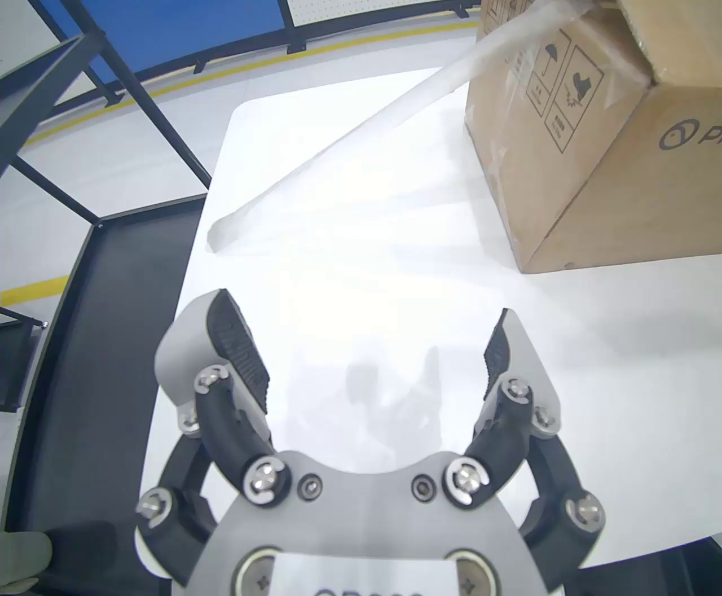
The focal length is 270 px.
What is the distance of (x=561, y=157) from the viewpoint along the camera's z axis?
16.6 cm

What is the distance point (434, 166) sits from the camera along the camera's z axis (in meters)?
0.32

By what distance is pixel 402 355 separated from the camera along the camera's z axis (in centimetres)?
23.0

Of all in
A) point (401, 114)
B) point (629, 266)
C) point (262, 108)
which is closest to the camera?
point (401, 114)

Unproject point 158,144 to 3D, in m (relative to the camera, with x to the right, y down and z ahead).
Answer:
(-1.213, -0.895, 1.488)

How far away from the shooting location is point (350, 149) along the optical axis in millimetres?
216

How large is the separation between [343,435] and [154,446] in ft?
0.55

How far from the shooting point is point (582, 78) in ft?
0.44

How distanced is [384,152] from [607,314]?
29.5 centimetres

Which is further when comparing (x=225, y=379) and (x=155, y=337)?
(x=155, y=337)

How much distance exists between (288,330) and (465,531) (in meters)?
0.22

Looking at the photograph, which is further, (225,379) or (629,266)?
(629,266)

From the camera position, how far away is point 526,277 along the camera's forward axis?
24.3 centimetres

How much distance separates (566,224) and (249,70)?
7.957 feet

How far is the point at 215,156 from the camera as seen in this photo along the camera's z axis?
1.41 metres

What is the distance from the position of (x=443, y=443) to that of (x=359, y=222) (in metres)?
0.23

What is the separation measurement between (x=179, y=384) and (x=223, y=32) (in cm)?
266.6

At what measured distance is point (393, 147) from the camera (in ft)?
1.11

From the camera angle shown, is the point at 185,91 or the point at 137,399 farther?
the point at 185,91

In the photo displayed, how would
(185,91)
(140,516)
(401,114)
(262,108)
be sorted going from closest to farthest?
(140,516) < (401,114) < (262,108) < (185,91)

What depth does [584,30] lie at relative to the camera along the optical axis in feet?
0.41

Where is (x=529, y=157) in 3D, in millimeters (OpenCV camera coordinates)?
(126, -110, 203)

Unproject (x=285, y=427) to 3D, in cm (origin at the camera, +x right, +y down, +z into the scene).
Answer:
(-6.7, 10.6, 21.8)
